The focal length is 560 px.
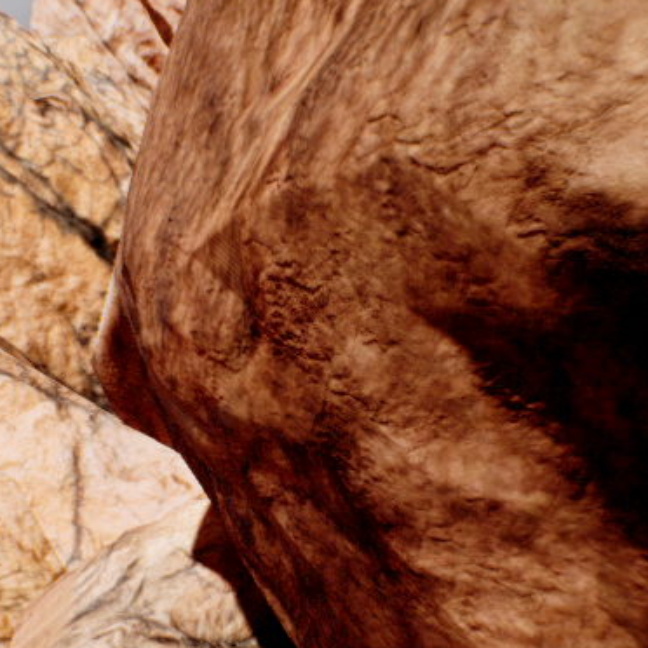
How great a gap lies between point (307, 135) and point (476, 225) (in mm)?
1031

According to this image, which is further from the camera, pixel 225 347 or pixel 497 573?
pixel 225 347

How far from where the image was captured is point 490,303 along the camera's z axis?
2.05 meters

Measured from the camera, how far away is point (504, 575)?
2385mm

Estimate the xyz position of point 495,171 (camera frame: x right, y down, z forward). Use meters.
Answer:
(0.56, -0.48, 1.92)

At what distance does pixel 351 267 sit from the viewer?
2493mm

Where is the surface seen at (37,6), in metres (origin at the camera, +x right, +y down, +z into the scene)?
(-20.16, -21.78, 43.41)

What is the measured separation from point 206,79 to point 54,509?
16.8 m

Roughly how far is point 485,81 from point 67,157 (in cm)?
2648

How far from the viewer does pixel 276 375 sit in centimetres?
299

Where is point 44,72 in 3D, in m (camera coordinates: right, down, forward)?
(-12.62, -11.03, 27.36)

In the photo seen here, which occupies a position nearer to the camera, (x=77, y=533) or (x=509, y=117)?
(x=509, y=117)

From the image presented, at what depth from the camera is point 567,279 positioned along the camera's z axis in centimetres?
180

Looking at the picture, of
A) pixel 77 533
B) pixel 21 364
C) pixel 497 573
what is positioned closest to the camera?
pixel 497 573

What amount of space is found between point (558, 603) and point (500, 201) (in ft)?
5.59

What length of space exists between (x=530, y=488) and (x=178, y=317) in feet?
7.91

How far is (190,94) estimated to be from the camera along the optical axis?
413 centimetres

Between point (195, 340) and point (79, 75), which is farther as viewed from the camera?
point (79, 75)

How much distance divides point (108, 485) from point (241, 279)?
1691 centimetres

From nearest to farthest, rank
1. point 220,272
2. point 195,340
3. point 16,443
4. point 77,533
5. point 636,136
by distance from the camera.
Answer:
point 636,136 → point 220,272 → point 195,340 → point 77,533 → point 16,443

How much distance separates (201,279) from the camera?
3418mm

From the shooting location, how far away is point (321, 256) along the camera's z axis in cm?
257

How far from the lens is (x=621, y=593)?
209 cm
